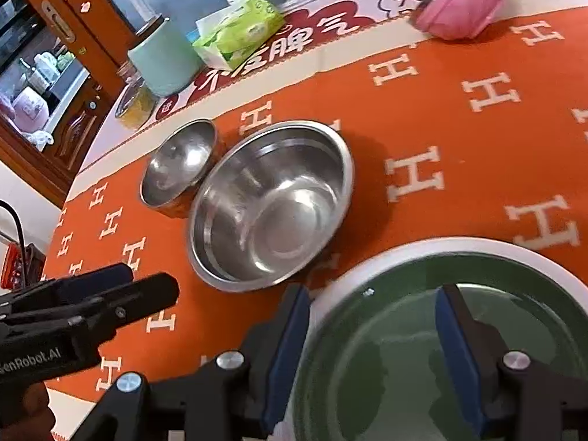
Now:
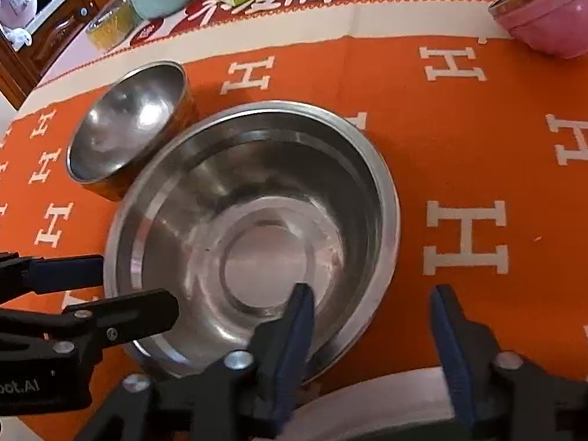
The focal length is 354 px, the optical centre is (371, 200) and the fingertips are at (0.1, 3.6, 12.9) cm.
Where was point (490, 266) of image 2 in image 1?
[431, 186]
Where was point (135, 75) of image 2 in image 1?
[176, 135]
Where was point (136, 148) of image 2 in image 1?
[190, 180]
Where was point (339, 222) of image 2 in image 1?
[330, 185]
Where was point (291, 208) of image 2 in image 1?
[301, 187]
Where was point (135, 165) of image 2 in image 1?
[193, 189]
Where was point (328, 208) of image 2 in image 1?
[322, 179]
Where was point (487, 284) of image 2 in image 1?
[430, 198]
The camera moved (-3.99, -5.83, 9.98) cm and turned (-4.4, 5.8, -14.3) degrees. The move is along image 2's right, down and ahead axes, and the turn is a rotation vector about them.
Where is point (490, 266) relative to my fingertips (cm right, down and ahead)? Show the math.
In image 1: (431, 186)
Lens distortion: small
Corrected for the turn = (431, 186) rotated by (4.4, -5.8, 14.3) degrees = (400, 170)
Shift in y = 170 - 266 = -96 px
Pixels from centre = 170 - 200 = -30 px
Depth = (focal length * move down - pixels from centre * move ahead) / shift = (354 * (-5.83) - (-30) * 9.98) / (-96) = (-2063.82 - (-299.4)) / (-96) = -1764.42 / (-96) = 18.4 cm
Right of the camera: about 6.5 cm
Down from the camera: about 3.6 cm
From the fingertips = (right, down, depth) - fingertips = (6.5, 3.6, 18.4) - (0.1, 3.6, 12.9) = (6.4, 0.0, 5.5) cm
Between the fingers? no
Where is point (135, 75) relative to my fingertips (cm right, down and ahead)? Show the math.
In image 1: (176, 135)
Lens distortion: too large to triangulate
Depth: about 22.2 cm
Right of the camera: about -18.8 cm
Down from the camera: about -9.9 cm
From the fingertips = (right, down, depth) - fingertips = (-18.8, -9.9, 22.2) - (0.1, 3.6, 12.9) = (-18.9, -13.5, 9.3) cm
Between the fingers? no
